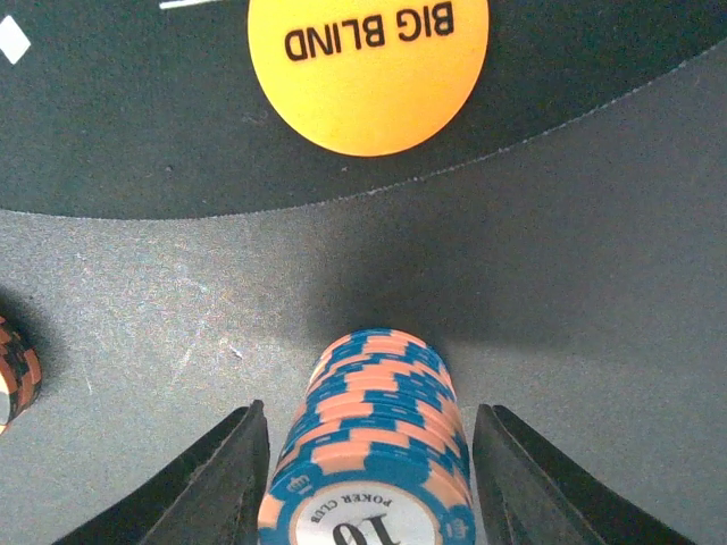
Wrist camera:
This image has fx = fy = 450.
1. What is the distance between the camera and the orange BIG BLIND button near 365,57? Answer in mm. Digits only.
91
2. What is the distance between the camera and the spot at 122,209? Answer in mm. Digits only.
109
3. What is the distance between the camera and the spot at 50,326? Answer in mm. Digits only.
124
